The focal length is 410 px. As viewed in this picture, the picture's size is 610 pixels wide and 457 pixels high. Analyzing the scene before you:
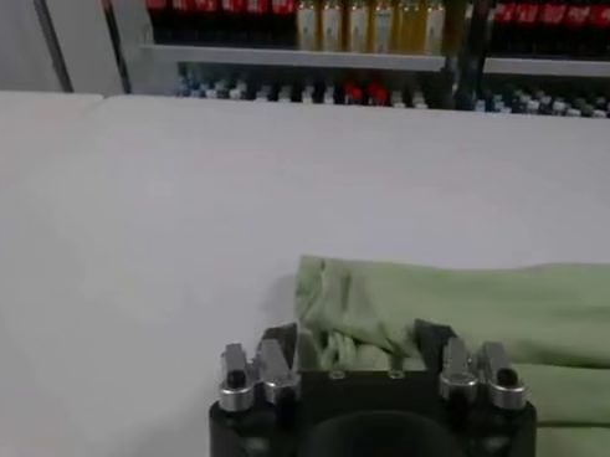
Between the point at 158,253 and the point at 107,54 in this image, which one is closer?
the point at 158,253

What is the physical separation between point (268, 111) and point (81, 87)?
1.780 metres

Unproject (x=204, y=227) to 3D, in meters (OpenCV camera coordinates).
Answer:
(-0.083, 0.000, 0.347)

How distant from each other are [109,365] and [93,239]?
0.434ft

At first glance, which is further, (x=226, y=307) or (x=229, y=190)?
(x=229, y=190)

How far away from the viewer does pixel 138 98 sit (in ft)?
1.978

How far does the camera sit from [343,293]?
0.897ft

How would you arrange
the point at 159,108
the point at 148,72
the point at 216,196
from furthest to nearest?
1. the point at 148,72
2. the point at 159,108
3. the point at 216,196

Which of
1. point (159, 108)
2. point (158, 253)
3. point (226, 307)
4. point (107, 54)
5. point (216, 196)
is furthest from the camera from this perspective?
point (107, 54)

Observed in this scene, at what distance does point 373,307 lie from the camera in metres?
0.262

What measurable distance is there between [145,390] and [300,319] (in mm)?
95

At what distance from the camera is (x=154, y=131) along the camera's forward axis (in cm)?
51.1

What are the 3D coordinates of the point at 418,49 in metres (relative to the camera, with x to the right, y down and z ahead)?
(0.331, -0.524, 1.182)

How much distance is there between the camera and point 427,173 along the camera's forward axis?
1.391 feet

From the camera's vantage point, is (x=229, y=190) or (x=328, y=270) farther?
(x=229, y=190)

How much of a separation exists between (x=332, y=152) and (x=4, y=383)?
0.346m

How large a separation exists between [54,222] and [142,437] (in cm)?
22.5

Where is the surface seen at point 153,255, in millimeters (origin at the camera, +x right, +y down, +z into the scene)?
(-114, 20, 317)

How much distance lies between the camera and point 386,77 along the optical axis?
1401 mm

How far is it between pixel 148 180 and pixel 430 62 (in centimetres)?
101.1

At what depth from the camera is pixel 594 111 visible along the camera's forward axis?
4.105 feet

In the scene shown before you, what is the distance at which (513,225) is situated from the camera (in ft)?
1.134

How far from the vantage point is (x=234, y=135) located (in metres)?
0.499
